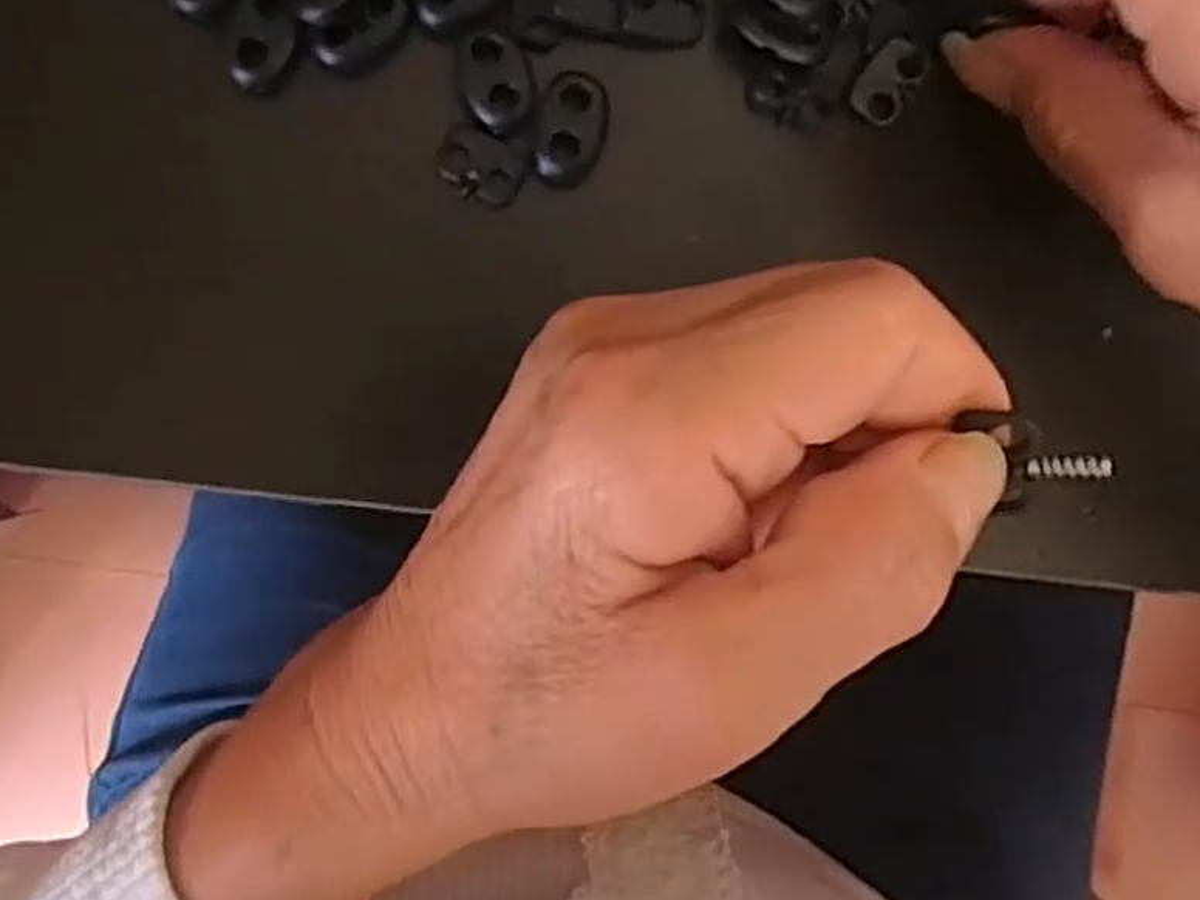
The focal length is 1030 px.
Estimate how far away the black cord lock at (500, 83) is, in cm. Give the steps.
Endpoints: (496, 32), (496, 136)
Physical size ≈ 2.1 cm
Size in pixels = 136 − 32 = 104 px
Distance = focal length × physical size ÷ size in pixels = 1030 × 2.1 ÷ 104 = 20.8 cm
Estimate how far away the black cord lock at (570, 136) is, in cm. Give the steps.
Endpoints: (576, 70), (562, 189)
Physical size ≈ 2.4 cm
Size in pixels = √((576 − 562)² + (189 − 70)²) = 120 px
Distance = focal length × physical size ÷ size in pixels = 1030 × 2.4 ÷ 120 = 20.6 cm
